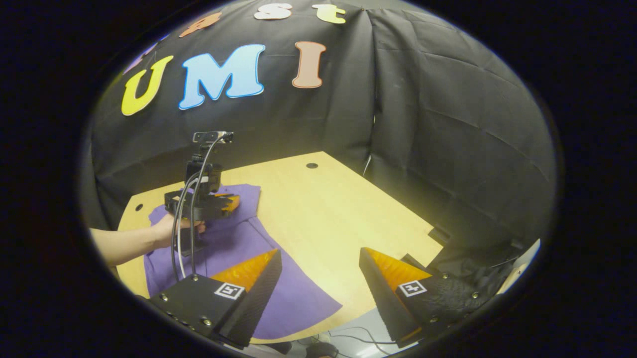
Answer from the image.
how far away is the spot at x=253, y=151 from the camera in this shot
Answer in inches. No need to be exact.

26in

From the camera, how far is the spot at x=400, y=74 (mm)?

480mm

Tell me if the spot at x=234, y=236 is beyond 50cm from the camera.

no

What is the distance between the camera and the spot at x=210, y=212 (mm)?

219mm

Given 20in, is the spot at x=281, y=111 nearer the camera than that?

no

